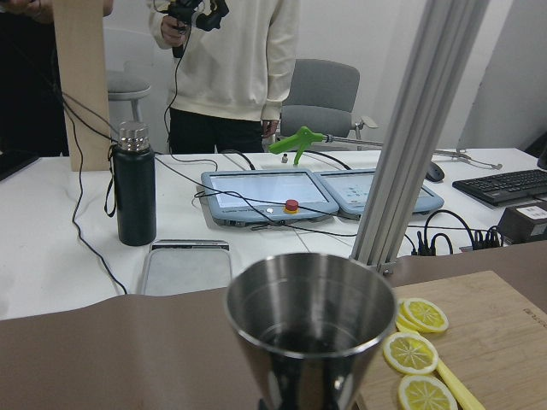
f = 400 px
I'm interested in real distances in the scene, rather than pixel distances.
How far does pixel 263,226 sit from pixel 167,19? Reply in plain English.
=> Measured in 3D, the distance from pixel 167,19 to pixel 263,226 is 0.634m.
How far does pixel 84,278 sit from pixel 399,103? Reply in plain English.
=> Measured in 3D, the distance from pixel 399,103 to pixel 84,278 is 0.562m.
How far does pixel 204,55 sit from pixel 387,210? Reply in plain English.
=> Measured in 3D, the distance from pixel 387,210 to pixel 204,55 is 0.988m.
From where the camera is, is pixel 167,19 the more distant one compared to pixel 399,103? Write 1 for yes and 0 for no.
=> 1
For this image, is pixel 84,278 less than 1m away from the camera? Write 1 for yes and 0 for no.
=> 1
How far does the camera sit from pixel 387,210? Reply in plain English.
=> Seen from the camera, pixel 387,210 lies at a depth of 0.536m.
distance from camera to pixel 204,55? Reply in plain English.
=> The estimated depth of pixel 204,55 from the camera is 1.298m.
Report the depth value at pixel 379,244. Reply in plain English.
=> In camera coordinates, pixel 379,244 has a depth of 0.562m.
